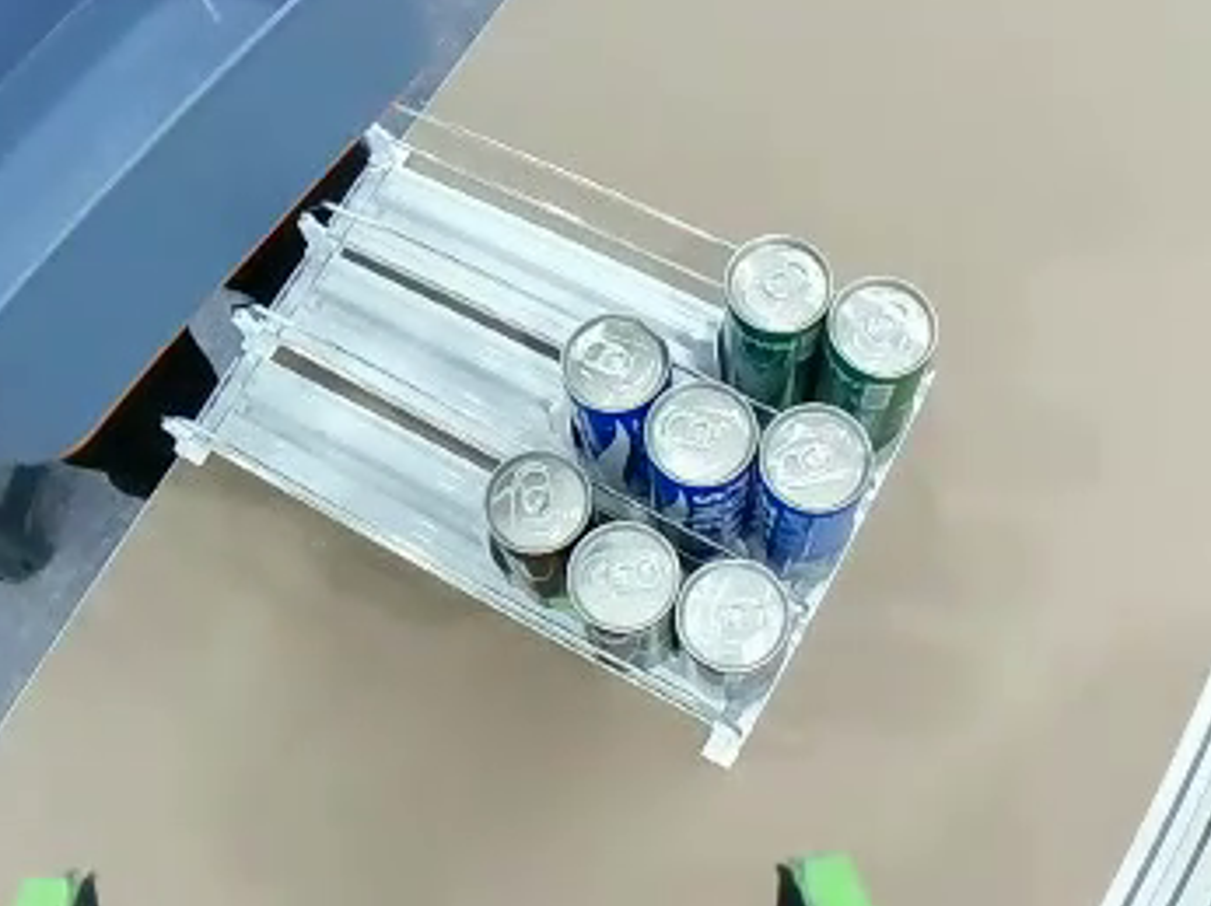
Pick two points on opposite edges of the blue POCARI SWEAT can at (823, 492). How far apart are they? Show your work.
Real span ≈ 5.0 cm
Endpoints: (756, 484), (864, 498)
Span in the image = sqrt((864 - 756)^2 + (498 - 484)^2) = 109 px
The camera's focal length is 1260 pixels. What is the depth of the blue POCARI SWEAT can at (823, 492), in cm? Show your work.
Distance = focal length * real span / span in the image = 1260 * 5.0 / 109 = 57.8 cm
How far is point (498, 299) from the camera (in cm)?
75.4
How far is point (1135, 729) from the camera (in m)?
0.610
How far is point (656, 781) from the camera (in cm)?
65.6
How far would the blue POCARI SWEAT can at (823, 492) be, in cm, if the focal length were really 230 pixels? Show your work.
Distance = focal length * real span / span in the image = 230 * 5.0 / 109 = 10.6 cm
